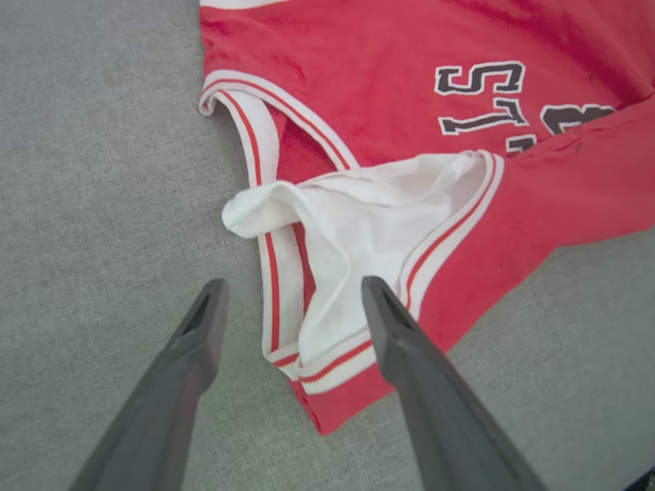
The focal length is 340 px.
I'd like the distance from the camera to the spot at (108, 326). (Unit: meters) Around 0.147 meters
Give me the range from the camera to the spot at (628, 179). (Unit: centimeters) Around 21.3 centimeters
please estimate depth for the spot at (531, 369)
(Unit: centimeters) Around 19.5 centimeters
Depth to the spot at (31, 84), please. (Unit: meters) Around 0.172 meters
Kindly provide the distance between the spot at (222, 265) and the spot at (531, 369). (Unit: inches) Around 7.0 inches
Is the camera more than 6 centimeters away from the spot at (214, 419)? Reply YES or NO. YES
